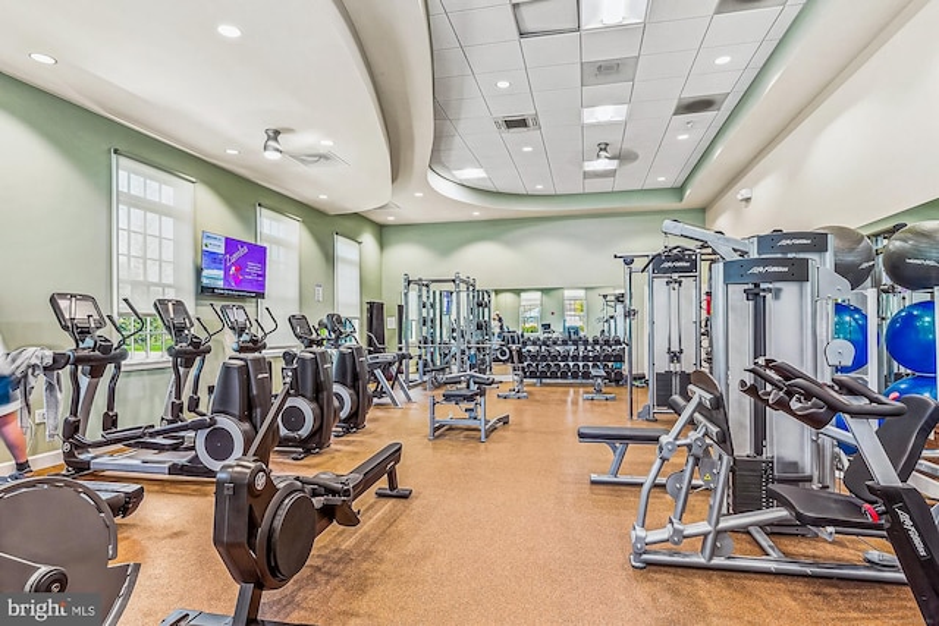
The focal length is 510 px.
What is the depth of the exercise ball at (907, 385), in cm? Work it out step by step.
Edges: (883, 392), (936, 392)
Physical size ≈ 33.2 cm
Apparent size = 936 - 883 = 53 px
Depth = focal length * physical size / apparent size = 510 * 33.2 / 53 = 319.5 cm
